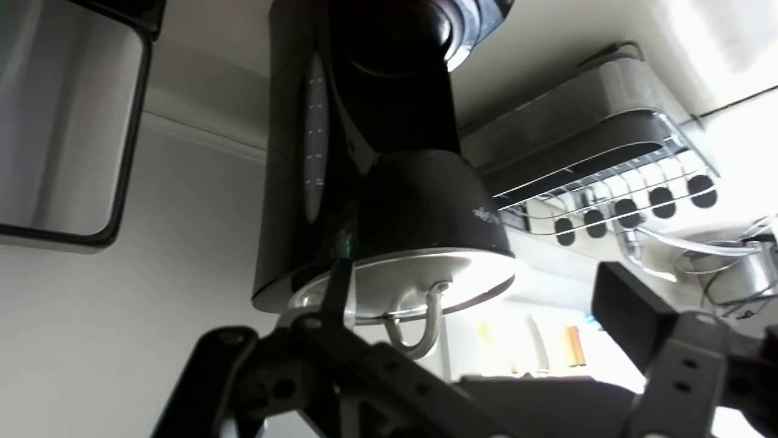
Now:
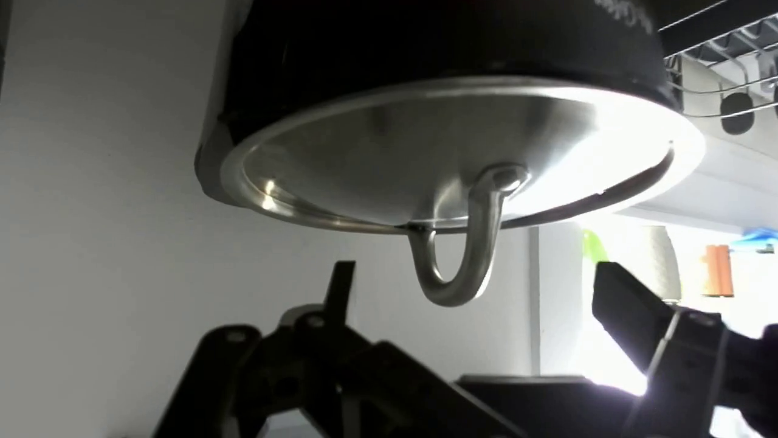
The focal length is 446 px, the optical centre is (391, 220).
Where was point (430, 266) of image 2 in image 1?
[399, 339]
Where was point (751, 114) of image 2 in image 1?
[573, 233]
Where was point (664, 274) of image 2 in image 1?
[535, 350]
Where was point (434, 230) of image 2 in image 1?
[398, 318]
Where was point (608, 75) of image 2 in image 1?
[484, 245]
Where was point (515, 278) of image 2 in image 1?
[432, 361]
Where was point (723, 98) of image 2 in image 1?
[555, 222]
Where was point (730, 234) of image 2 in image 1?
[577, 316]
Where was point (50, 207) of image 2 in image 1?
[101, 324]
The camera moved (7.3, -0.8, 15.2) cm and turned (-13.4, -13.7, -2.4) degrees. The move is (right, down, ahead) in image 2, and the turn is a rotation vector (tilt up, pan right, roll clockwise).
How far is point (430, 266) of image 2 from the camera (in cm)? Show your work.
Match in image 1: (399, 339)
Lens distortion: small
Without the rotation = (399, 339) rotated by (13.4, 13.7, 2.4) degrees = (504, 236)
Parallax in x = 504 − 430 = 74 px
Pixels from centre = 504 − 391 = 113 px
Depth = (focal length × move right − pixels from centre × move ahead) ÷ parallax = (446 × 7.3 − 113 × 15.2) ÷ 74 = (3255.8 − 1717.6) ÷ 74 = 1538.2 ÷ 74 = 20.8 cm
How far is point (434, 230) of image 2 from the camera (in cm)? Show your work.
Match in image 1: (398, 318)
Lens distortion: small
Without the rotation = (398, 318) rotated by (13.4, 13.7, 2.4) degrees = (504, 216)
Parallax in x = 504 − 434 = 70 px
Pixels from centre = 504 − 391 = 113 px
Depth = (focal length × move right − pixels from centre × move ahead) ÷ parallax = (446 × 7.3 − 113 × 15.2) ÷ 70 = (3255.8 − 1717.6) ÷ 70 = 1538.2 ÷ 70 = 22.0 cm
